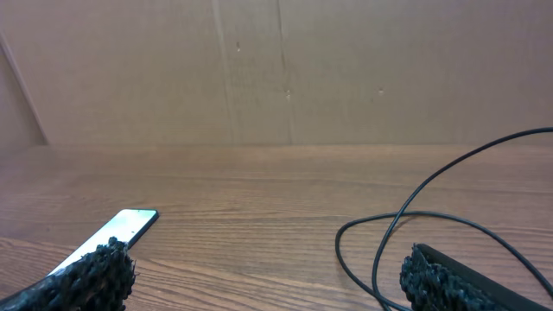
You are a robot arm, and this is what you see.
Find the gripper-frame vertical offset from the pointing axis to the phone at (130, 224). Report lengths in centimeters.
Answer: down 21
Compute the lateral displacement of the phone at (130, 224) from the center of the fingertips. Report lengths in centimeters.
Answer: left 22
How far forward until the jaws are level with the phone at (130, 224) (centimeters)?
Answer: 27
